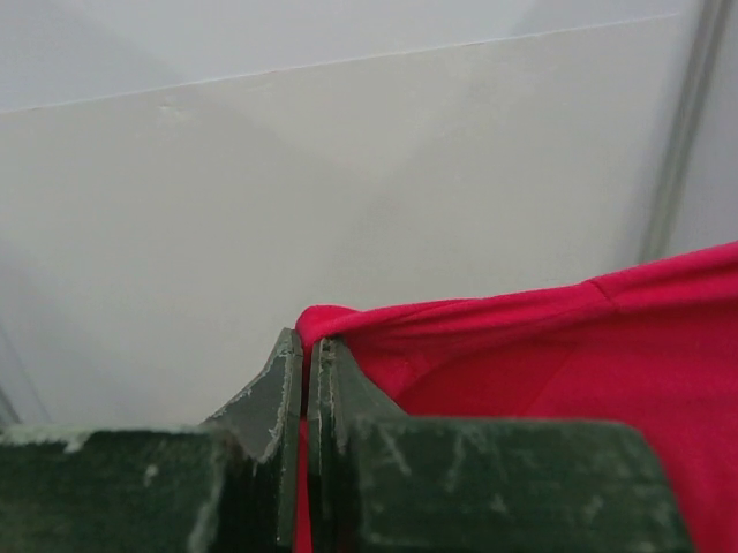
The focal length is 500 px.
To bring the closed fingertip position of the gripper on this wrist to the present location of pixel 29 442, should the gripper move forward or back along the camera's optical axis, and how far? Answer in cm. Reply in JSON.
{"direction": "back", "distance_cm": 11.8}

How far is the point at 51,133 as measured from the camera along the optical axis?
0.57m

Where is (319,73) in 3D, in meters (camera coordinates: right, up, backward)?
(-0.067, 0.274, -0.664)

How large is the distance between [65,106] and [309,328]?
590 mm

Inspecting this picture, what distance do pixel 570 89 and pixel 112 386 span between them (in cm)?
88.4

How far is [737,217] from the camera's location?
0.86 meters

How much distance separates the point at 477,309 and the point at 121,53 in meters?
0.59

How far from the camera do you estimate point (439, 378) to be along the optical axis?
0.16 metres

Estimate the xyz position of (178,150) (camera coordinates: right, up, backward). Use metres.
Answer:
(-0.253, 0.167, -0.638)

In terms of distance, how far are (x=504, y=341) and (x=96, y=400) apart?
797 mm

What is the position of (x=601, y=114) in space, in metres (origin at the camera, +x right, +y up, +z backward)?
(0.393, 0.276, -0.882)

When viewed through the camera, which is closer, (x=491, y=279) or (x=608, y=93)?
(x=608, y=93)

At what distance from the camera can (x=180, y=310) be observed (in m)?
0.75

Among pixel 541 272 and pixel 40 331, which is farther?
pixel 541 272

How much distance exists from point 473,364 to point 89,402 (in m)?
0.79

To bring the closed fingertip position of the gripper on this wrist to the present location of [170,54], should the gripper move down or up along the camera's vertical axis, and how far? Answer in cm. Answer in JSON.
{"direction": "up", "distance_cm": 28.8}

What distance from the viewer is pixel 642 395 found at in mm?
182

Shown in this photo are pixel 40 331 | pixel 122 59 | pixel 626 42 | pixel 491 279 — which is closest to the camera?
pixel 122 59

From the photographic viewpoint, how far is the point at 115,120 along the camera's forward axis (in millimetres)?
591

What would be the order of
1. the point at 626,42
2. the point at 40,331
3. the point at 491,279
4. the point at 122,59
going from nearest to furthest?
1. the point at 122,59
2. the point at 40,331
3. the point at 626,42
4. the point at 491,279

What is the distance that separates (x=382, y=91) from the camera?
0.71 m

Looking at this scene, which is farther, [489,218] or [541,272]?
[541,272]

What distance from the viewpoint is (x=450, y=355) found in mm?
160

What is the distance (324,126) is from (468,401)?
603 millimetres

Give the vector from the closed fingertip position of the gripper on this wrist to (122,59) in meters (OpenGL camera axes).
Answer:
(-0.275, 0.277, -0.415)

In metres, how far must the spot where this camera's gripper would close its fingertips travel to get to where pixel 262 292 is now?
0.66

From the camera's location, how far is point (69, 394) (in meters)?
0.75
